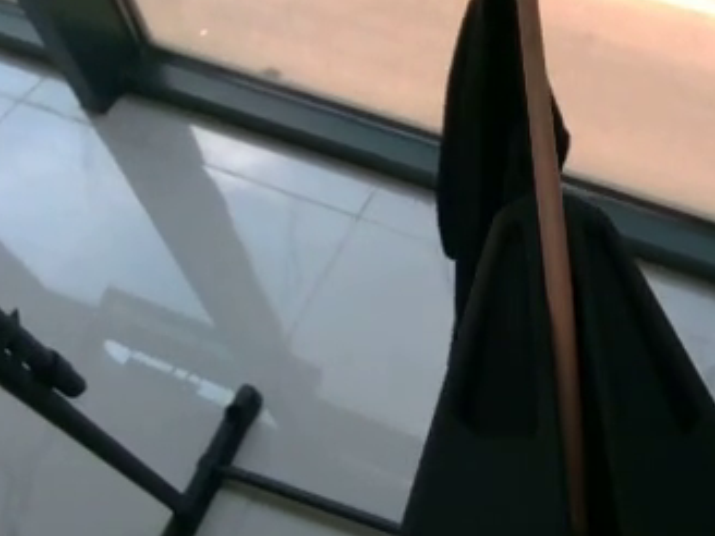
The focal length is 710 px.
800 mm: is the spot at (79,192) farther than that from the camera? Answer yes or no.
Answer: yes
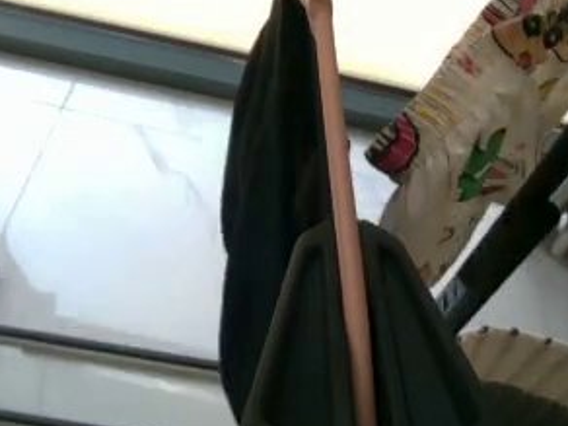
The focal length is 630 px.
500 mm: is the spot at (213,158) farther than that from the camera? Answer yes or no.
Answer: yes
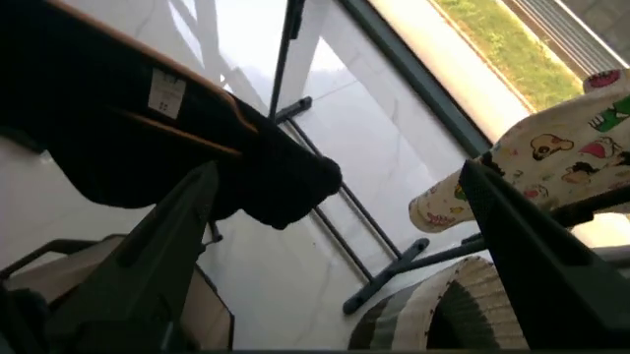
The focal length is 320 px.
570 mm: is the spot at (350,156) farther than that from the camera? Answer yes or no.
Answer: yes
